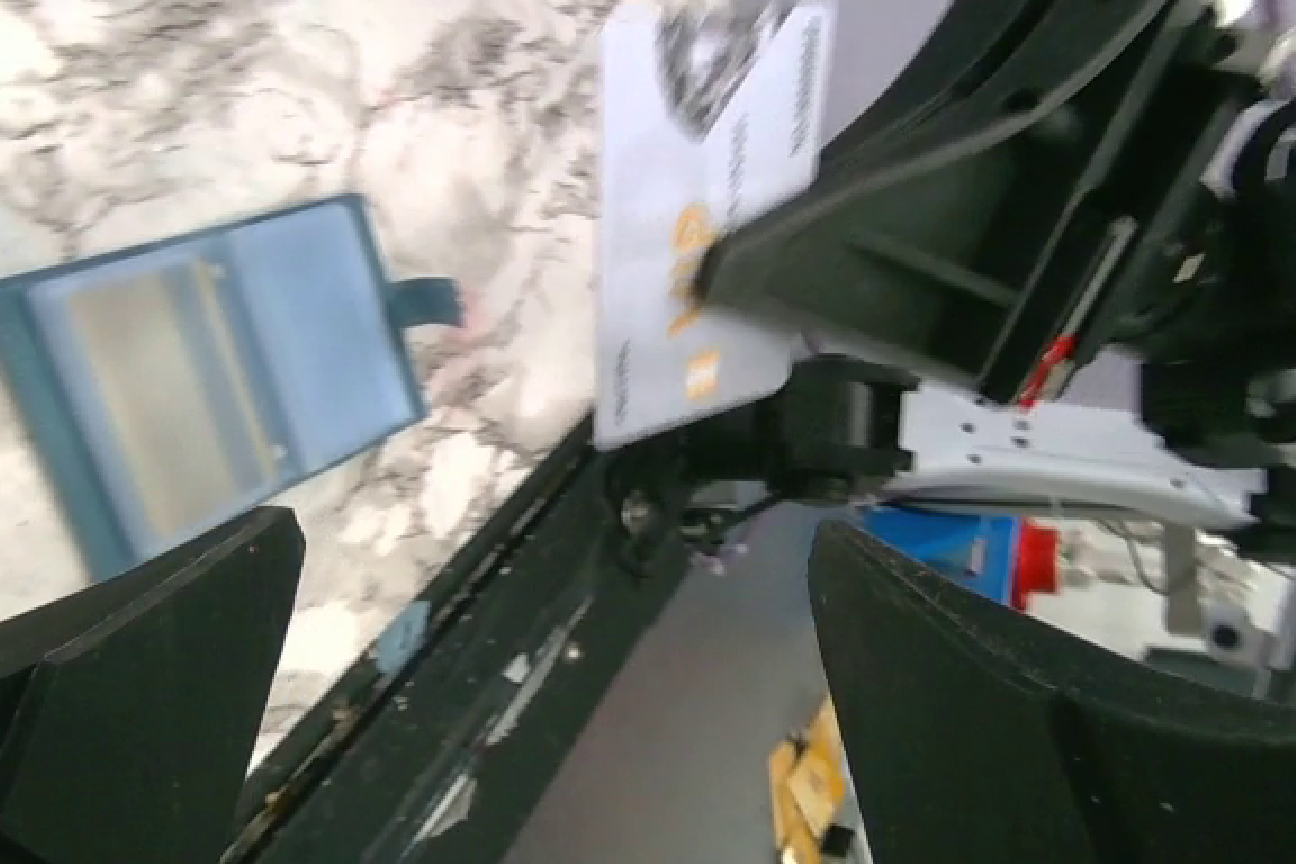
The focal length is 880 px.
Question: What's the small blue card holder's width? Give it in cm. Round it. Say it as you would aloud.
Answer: Ten centimetres

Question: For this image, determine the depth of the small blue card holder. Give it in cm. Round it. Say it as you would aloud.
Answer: Thirty-one centimetres

